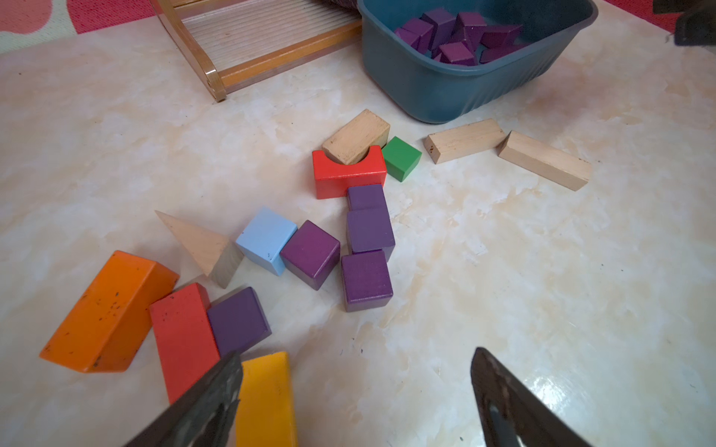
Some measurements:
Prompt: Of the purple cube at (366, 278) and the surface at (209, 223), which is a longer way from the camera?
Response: The surface at (209, 223).

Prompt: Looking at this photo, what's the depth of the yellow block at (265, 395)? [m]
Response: About 0.138 m.

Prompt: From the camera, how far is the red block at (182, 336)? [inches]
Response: About 5.9 in.

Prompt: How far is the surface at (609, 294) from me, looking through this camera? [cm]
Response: About 19.1 cm.

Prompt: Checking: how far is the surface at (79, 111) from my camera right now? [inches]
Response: About 9.9 in.

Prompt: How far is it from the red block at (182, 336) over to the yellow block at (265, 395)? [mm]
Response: About 60 mm.

